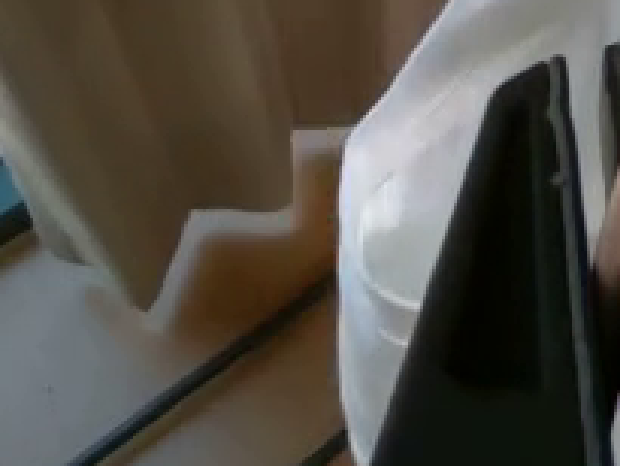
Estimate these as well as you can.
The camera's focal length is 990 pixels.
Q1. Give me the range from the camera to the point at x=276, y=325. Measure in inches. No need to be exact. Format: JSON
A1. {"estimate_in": 48}

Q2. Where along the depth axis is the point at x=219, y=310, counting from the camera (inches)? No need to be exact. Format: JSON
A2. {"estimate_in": 49}

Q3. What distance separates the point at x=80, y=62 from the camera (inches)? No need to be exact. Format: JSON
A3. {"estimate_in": 35}

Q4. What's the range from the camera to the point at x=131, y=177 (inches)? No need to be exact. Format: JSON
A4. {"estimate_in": 41}

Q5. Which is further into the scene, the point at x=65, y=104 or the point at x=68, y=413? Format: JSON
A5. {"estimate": "point at x=68, y=413"}

